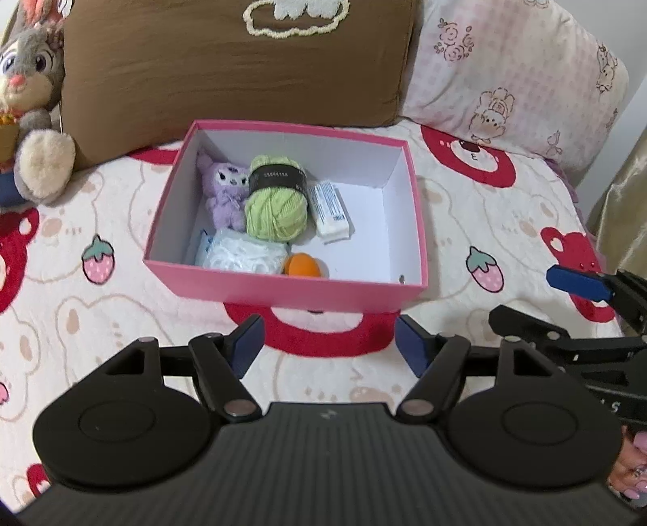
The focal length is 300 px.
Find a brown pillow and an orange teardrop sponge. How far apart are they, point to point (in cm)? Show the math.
Brown pillow: pixel (146, 68), depth: about 33.5 cm
Orange teardrop sponge: pixel (299, 264), depth: about 35.9 cm
Offset across the image: about 38.0 cm
Depth offset = 35.9 - 33.5 = 2.4 cm
Distance = sqrt(offset across the image^2 + depth offset^2) = sqrt(38.0^2 + 2.4^2) = 38.1 cm
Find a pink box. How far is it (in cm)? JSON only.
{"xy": [376, 269], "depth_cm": 41.3}
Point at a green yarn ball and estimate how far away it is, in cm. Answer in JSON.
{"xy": [277, 212], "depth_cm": 35.5}
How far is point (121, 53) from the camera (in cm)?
30.1
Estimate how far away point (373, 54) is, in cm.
40.7
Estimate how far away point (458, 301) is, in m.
0.408
